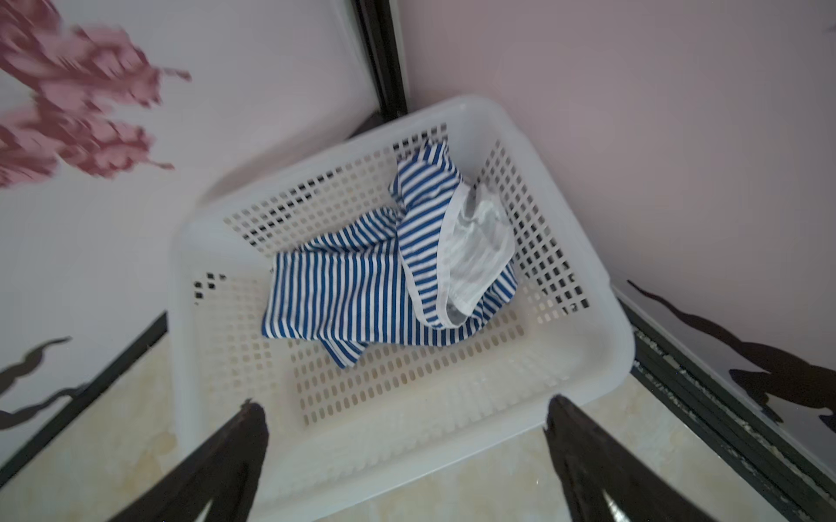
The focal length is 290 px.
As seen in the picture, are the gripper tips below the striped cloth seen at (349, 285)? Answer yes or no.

yes

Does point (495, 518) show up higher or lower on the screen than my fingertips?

lower

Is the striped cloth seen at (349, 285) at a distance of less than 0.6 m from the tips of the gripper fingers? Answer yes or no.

yes

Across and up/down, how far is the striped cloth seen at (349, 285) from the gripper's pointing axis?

left 0.068 m, down 0.088 m

